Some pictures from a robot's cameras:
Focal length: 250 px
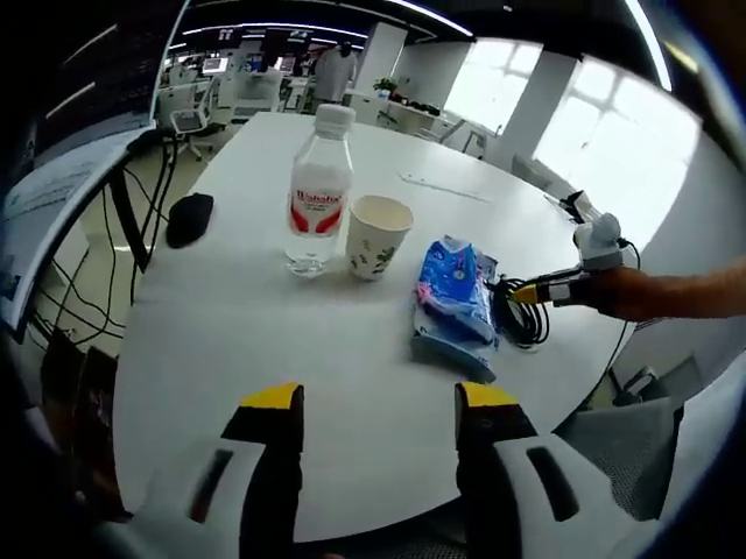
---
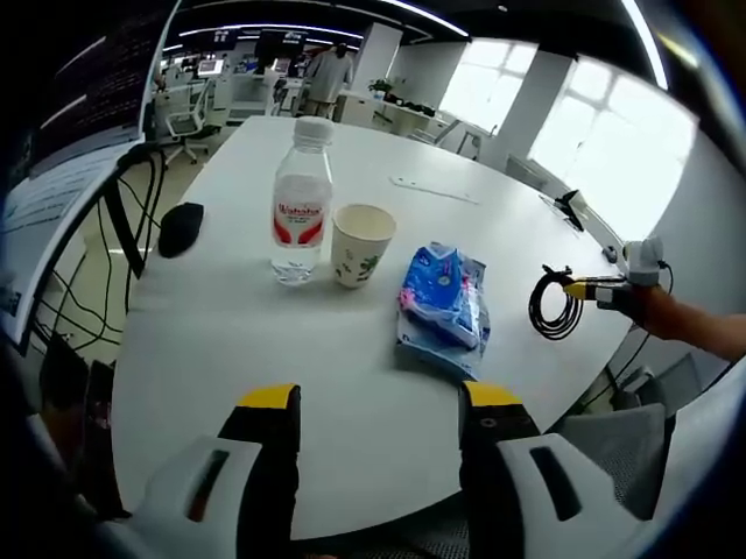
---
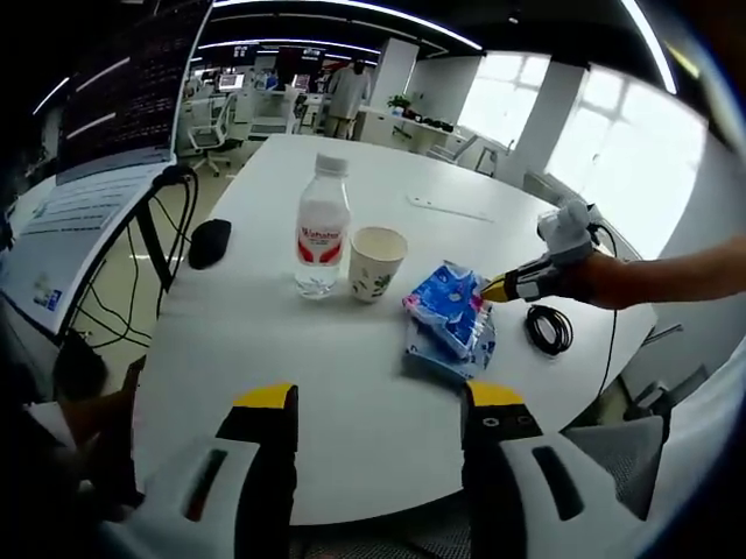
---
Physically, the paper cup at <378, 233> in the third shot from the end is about 96mm in length.
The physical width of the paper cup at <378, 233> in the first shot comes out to 57mm.
